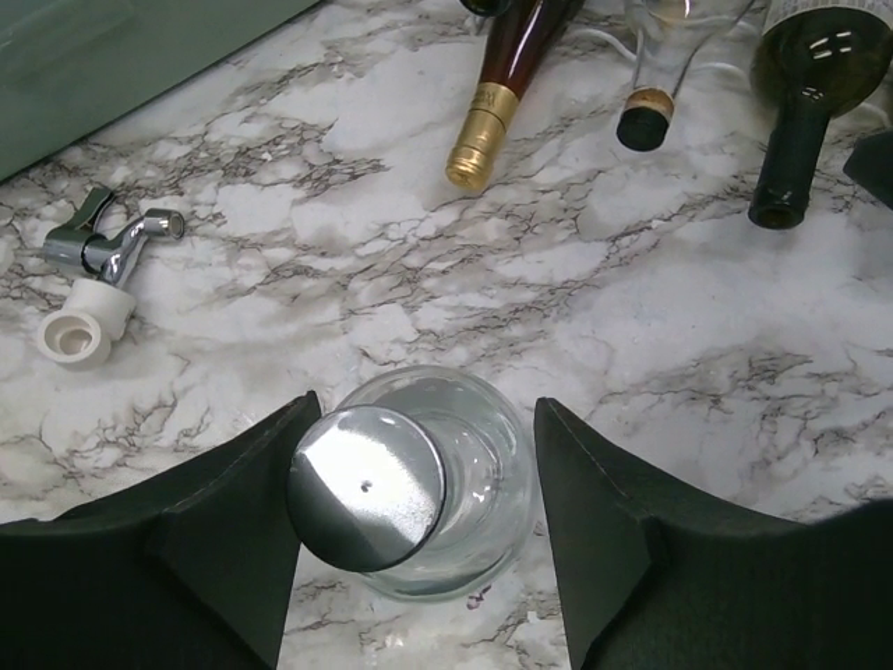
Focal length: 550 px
<question>If the amber bottle seen at (528, 28) and the dark green bottle seen at (823, 56) were swept rightward together in the camera's view, which of the amber bottle seen at (528, 28) or the dark green bottle seen at (823, 56) would be at the back, liable to be bumped from behind?
(A) the dark green bottle
(B) the amber bottle</question>
<answer>(B)</answer>
<question>Which way should the dark green bottle seen at (823, 56) slide to reach the nearer side edge of the photo, right or left?
(A) right
(B) left</question>
<answer>(A)</answer>
<question>Coming at the amber bottle seen at (528, 28) from the side opposite the gripper: is that from the left or right in the image?
(A) right
(B) left</question>
<answer>(A)</answer>
